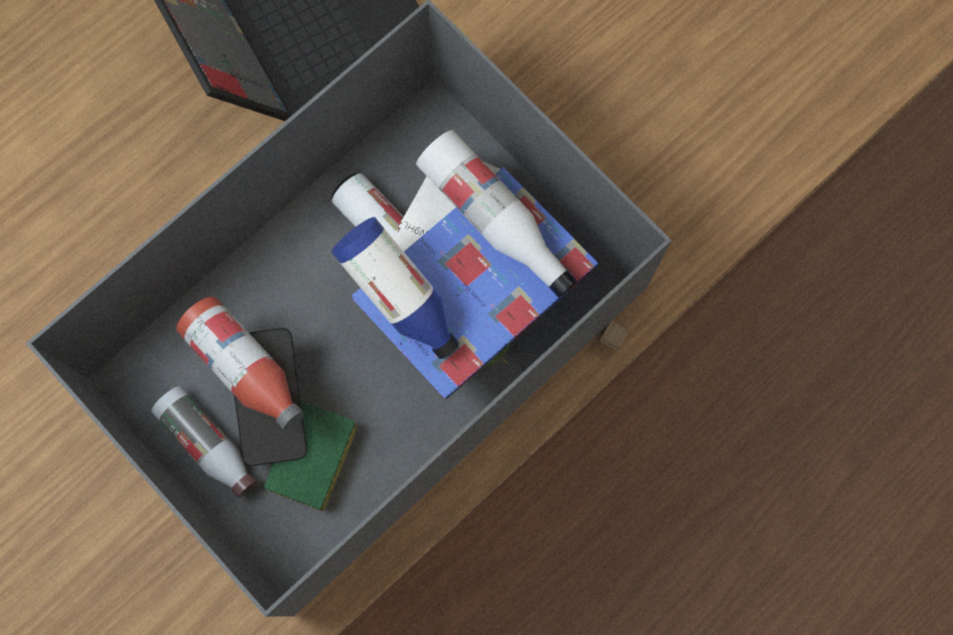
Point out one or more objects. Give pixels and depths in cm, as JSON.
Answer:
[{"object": "bottle", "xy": [238, 360], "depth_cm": 150.3}]

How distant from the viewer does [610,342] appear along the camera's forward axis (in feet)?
5.41

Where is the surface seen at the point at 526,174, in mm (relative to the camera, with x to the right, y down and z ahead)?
(65, -187, 1717)

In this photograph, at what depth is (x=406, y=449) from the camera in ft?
5.37

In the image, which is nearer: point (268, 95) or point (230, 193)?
point (230, 193)

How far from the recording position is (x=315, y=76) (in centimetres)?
173.8

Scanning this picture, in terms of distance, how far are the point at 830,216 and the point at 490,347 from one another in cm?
102.2

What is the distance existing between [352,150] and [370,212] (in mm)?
118

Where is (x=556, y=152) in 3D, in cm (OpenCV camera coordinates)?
(9.4, -19.5, 155.9)

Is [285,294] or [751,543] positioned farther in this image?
[751,543]

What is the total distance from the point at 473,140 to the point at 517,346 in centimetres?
28.1

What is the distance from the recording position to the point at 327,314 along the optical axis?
167.6cm

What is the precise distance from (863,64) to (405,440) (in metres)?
0.78

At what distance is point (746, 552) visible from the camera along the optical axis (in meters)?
2.21

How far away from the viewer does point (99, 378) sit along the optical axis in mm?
1658

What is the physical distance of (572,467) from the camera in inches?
88.12

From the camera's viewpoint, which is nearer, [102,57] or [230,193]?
[230,193]

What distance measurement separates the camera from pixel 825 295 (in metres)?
2.31
